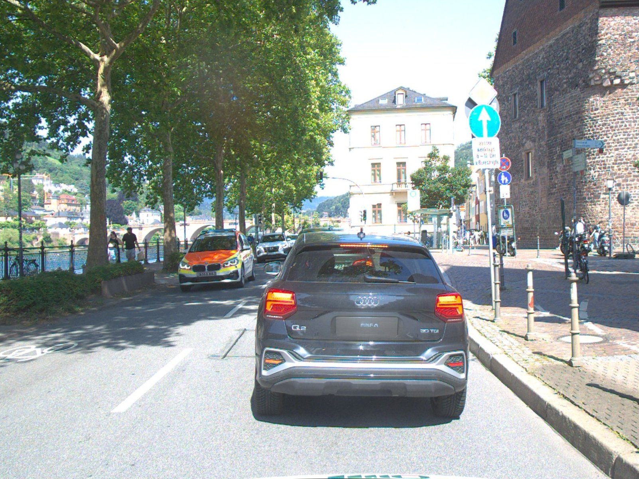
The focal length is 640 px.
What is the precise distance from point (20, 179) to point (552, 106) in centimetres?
3564

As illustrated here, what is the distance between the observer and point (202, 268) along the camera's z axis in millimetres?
18527

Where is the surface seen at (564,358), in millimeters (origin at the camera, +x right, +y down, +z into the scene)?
(2590, 1201, 6728)

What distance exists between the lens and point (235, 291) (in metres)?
17.2

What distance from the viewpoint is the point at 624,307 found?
10.5 metres

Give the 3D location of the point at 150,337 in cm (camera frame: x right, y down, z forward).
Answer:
(-253, 140, 980)

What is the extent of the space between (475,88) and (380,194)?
57.9m

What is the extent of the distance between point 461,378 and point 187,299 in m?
11.9

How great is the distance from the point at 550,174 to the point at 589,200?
539 cm

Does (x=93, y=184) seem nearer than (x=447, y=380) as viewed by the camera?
No

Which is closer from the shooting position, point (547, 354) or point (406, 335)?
point (406, 335)

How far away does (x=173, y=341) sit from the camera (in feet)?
30.4

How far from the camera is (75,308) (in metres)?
13.8

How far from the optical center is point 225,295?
16.2 metres

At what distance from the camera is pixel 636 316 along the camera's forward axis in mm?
9404

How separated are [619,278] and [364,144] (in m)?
52.9

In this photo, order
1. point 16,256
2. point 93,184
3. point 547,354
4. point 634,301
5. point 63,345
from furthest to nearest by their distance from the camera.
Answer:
point 16,256 > point 93,184 > point 634,301 > point 63,345 > point 547,354

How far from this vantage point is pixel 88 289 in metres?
15.5

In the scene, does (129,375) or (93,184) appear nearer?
(129,375)

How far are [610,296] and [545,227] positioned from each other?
114ft

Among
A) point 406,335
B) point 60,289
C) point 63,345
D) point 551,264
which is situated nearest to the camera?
point 406,335

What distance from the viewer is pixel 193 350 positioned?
842 centimetres

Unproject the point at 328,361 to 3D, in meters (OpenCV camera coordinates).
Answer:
(0.07, 0.88, 4.87)
